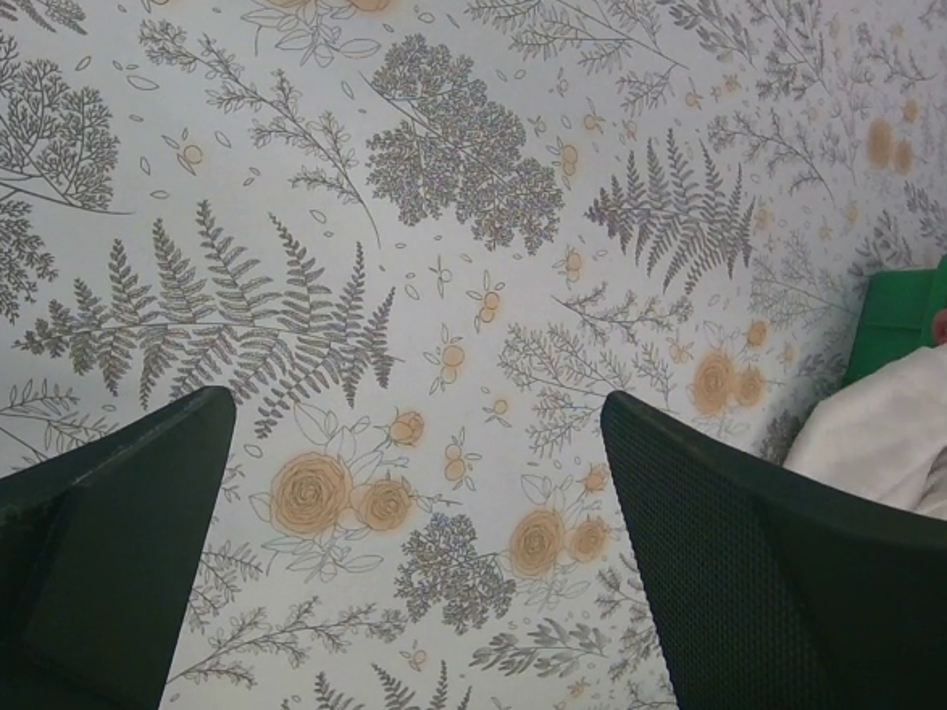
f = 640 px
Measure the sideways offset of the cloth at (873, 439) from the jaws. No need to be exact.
Right 320 millimetres
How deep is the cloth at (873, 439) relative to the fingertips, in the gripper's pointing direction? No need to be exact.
Approximately 141 millimetres
